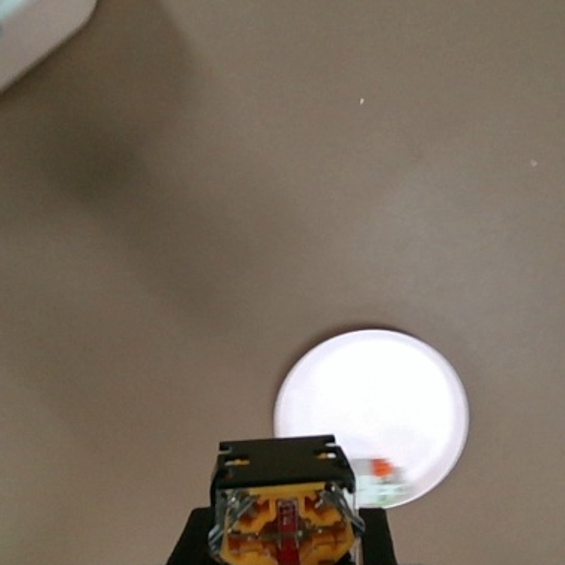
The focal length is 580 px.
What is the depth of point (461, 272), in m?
0.550
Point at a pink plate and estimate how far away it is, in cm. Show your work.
Position in the image: (366, 392)
Edges: (308, 352), (450, 471)
Span in pixels = √((450 − 308)² + (471 − 352)²) = 185 px
True span ≈ 18.5 cm
Distance = focal length × true span / span in pixels = 580 × 18.5 / 185 = 58.0 cm
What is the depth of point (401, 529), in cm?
60.3
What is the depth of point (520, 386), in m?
0.573
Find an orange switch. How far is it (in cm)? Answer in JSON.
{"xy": [287, 522], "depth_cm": 13.5}
